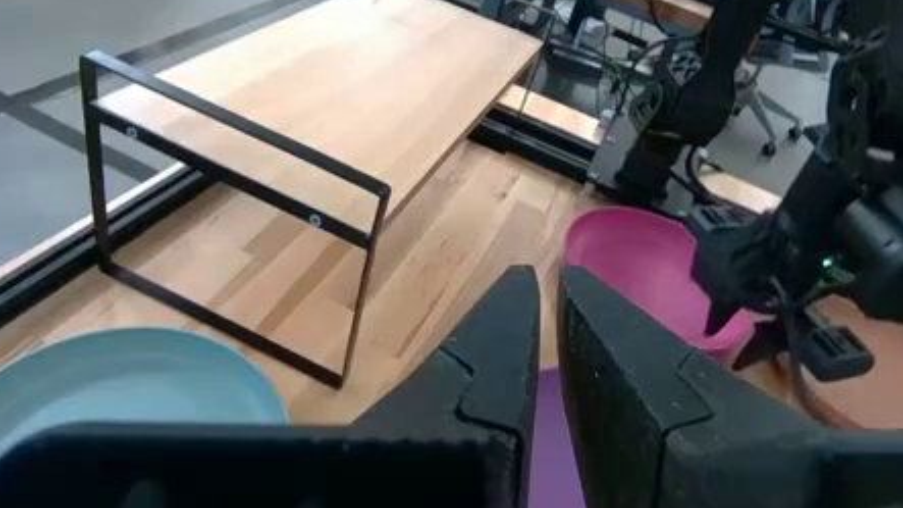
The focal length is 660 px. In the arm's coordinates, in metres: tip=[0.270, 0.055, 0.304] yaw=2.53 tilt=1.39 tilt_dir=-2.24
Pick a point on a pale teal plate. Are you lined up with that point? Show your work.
Pale teal plate: pixel (166, 376)
Where the gripper would land if lowered vertically: below the image
Offset right in the image ~ -0.148 m
Offset up in the image ~ 0.218 m
Image right, in the arm's axes = (cos(yaw), sin(yaw)) = (cos(2.53), sin(2.53)) = (-0.819, 0.574)
Image up, in the arm's axes = (-sin(yaw), cos(yaw)) = (-0.574, -0.819)
Move = offset right * image right + offset up * image up = -0.148 * (-0.819, 0.574) + 0.218 * (-0.574, -0.819) = (-0.004, -0.263) m
New position = tip + move = (0.270, 0.055) + (-0.004, -0.263) = (0.266, -0.208) m
Distance to move = sqrt((-0.004)**2 + (-0.263)**2) = 0.263 m
Lined up (within 0.02 m)? 0.263 >= 0.02, so no
